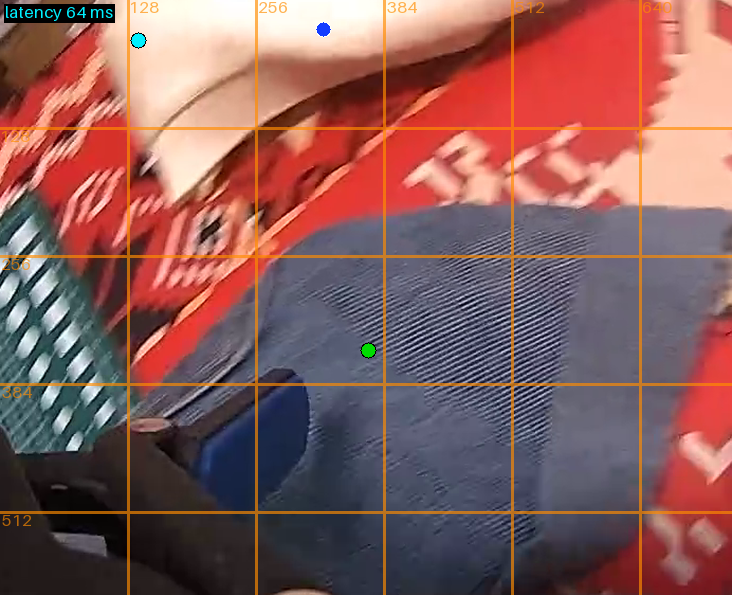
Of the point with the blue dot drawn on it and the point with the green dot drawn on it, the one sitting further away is the point with the blue dot drawn on it.
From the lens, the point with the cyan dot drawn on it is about 30.1 centimetres away.
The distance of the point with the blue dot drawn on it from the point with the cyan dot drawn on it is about 8.4 centimetres.
